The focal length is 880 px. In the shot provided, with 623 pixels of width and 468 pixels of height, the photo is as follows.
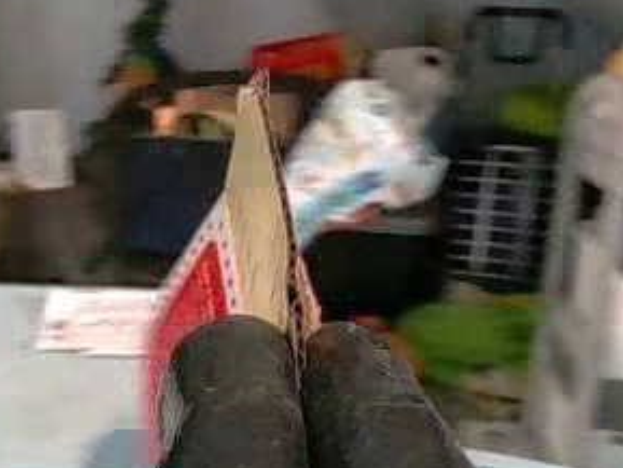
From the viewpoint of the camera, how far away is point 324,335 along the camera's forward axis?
0.312 feet

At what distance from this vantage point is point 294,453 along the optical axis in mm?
70

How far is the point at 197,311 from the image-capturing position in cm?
14.6

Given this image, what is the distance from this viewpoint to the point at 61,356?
1080mm

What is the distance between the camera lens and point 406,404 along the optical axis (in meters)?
0.078

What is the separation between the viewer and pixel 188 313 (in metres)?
0.152

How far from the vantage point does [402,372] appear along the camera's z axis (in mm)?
88

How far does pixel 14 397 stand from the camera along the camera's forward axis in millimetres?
980

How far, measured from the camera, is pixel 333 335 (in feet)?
0.310
